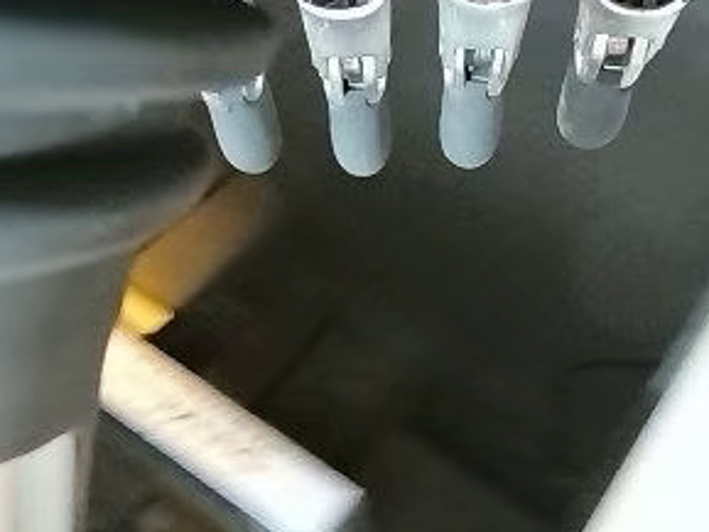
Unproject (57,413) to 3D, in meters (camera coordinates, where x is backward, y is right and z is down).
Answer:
(-0.076, -0.030, 0.015)

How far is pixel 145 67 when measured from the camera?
6.2 cm

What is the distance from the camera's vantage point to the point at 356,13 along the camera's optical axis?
0.15 meters

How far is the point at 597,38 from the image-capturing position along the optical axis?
151 mm

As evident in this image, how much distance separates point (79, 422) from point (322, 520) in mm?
228

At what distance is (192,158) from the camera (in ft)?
0.24

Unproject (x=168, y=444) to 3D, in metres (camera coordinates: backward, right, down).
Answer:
(-0.328, -0.081, 0.078)

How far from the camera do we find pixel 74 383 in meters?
0.08

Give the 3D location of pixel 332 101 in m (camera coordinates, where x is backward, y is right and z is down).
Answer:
(-0.171, -0.005, -0.034)

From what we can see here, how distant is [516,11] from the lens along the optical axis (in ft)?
0.50

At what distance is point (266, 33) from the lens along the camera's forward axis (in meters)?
0.07

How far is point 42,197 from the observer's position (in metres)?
0.06

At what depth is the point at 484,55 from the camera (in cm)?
16.1
